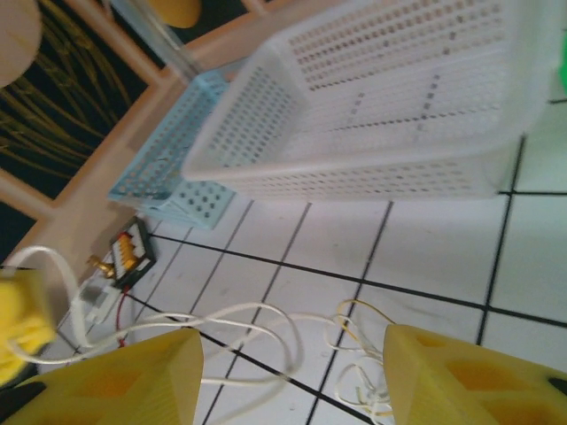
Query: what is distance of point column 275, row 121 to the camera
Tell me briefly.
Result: About 497 mm.
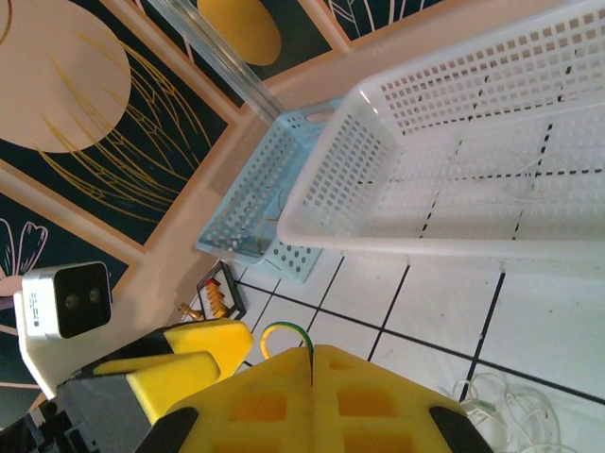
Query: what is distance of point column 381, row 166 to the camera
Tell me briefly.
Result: About 522 mm.
